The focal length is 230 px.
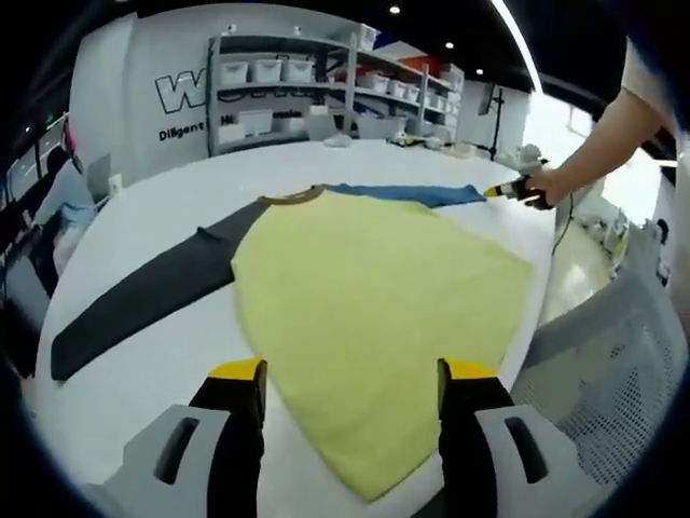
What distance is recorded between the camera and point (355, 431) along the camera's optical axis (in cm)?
11.9

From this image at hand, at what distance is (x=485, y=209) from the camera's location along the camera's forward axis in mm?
467

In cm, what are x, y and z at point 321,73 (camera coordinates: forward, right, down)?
(232.5, -37.3, -246.0)

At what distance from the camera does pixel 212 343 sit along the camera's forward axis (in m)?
0.16

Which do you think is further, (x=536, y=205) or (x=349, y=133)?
(x=349, y=133)

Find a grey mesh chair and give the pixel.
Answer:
[616,356]

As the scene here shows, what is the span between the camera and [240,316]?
0.19 meters

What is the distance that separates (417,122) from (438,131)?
69.2 centimetres

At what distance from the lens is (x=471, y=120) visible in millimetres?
4163

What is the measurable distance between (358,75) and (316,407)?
3825 millimetres

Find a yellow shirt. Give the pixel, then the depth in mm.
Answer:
(368, 312), 208 mm

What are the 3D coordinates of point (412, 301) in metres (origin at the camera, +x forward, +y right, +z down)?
(0.222, 0.063, 0.044)

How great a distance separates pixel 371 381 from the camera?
15.1cm

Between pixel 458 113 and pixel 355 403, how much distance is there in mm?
6118

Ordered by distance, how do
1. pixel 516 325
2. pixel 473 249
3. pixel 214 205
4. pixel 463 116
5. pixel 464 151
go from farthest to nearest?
1. pixel 463 116
2. pixel 464 151
3. pixel 214 205
4. pixel 473 249
5. pixel 516 325

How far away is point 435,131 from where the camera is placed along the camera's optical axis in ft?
11.61

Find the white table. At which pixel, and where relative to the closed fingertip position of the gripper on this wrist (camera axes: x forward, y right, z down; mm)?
[161,217], offset (223, -386, -133)

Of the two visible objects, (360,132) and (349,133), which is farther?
(349,133)

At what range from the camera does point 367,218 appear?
0.36 metres

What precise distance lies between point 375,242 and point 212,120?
206.2 centimetres
